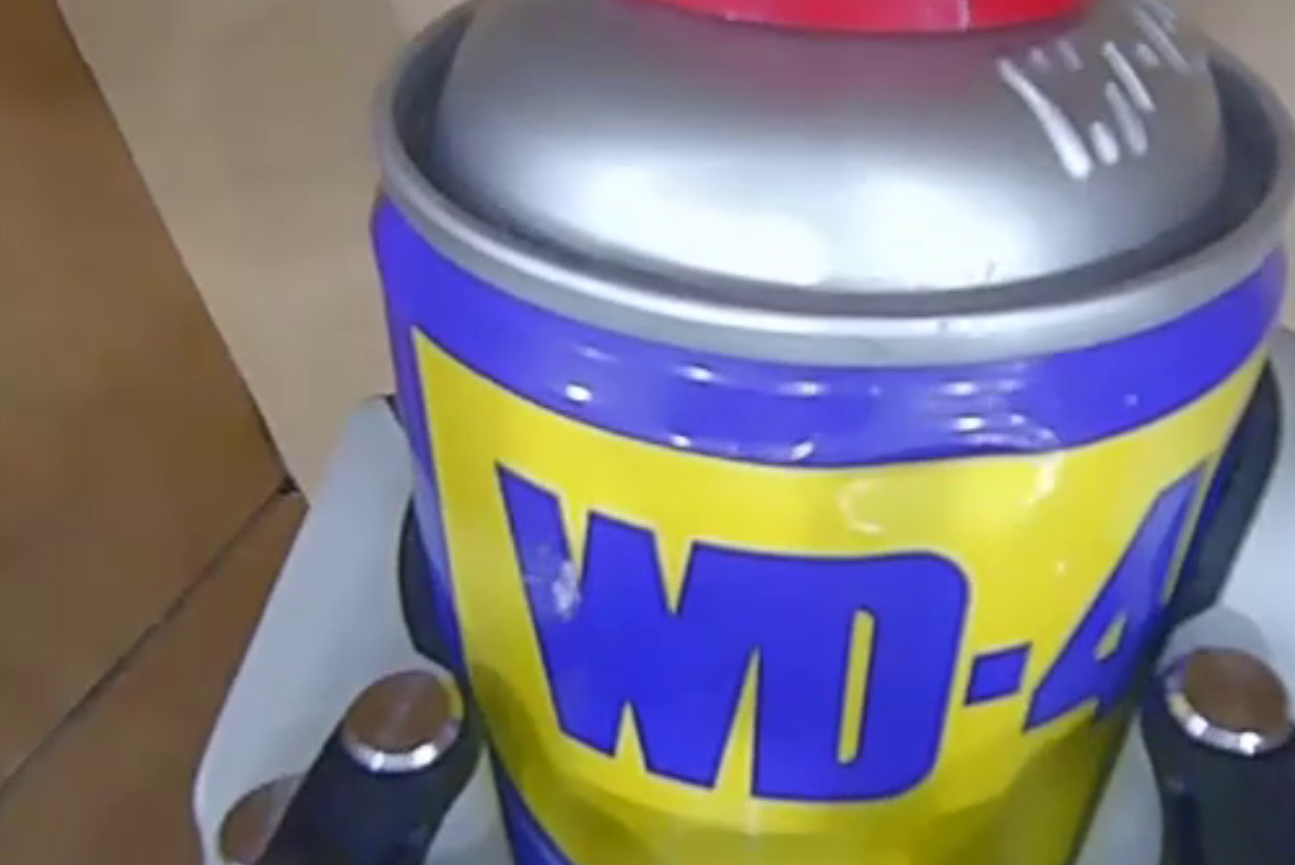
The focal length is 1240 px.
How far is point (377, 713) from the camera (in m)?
0.091
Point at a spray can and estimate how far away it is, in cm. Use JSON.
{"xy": [834, 253], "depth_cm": 6.7}
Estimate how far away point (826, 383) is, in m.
0.066
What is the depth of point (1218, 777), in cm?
8.0
